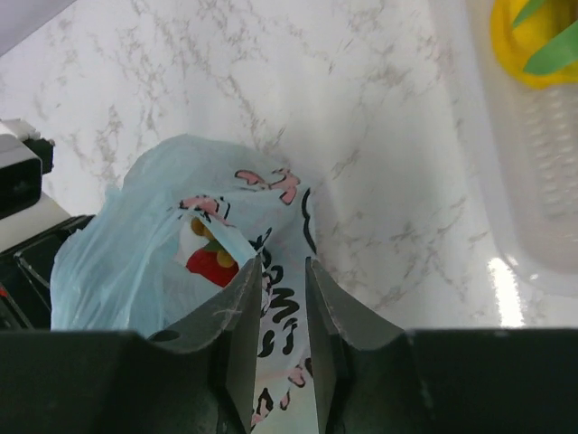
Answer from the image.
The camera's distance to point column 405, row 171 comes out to 337 mm.
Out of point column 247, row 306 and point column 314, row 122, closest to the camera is point column 247, row 306.
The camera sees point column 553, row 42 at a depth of 211 mm.
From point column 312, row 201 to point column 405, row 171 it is 100 mm.
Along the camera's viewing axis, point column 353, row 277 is 356 mm out.
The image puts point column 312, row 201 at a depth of 381 mm.
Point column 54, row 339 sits 34 mm from the camera.
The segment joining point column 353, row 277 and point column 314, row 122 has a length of 170 mm.
